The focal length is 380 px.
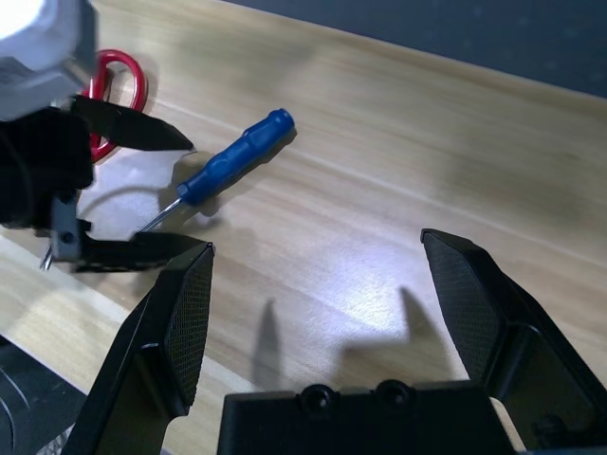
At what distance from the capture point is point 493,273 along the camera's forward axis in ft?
0.307

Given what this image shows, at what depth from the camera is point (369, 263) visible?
228mm

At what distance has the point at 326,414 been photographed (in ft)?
0.200

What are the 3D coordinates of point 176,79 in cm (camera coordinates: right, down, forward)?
(-9.4, -11.5, 28.9)

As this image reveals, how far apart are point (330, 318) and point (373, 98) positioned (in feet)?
0.495

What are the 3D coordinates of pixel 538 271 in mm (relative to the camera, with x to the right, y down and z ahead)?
(137, 25, 211)

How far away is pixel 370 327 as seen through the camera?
0.218m

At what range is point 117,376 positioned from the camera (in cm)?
7.2

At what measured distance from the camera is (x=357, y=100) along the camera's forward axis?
0.847ft

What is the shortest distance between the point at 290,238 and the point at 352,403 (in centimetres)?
17.9

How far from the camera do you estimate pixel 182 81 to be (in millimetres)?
287

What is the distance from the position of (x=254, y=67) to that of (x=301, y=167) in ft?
0.300

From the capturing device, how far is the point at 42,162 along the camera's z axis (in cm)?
15.9

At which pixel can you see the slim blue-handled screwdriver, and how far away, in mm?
(226, 160), 242 mm

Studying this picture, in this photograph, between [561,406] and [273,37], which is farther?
[273,37]

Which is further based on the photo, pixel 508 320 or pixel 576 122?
pixel 576 122

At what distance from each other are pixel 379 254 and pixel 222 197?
11.1 centimetres

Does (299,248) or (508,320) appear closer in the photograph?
(508,320)
